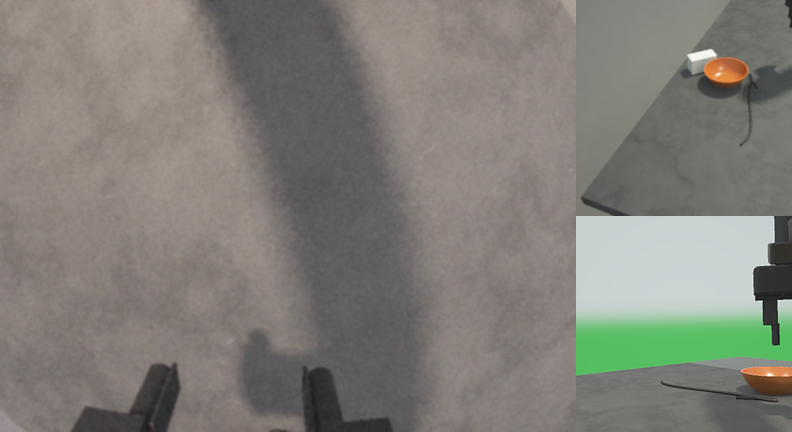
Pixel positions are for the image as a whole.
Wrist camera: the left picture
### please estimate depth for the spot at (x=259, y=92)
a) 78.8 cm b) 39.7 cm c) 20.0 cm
c)

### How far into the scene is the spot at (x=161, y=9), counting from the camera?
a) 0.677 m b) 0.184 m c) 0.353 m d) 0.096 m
b)

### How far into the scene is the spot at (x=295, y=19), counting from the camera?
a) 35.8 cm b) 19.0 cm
b)

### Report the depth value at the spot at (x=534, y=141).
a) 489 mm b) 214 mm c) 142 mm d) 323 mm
b)

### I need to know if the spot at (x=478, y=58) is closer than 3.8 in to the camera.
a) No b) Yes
a)

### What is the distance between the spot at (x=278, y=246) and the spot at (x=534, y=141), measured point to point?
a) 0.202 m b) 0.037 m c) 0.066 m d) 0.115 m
a)

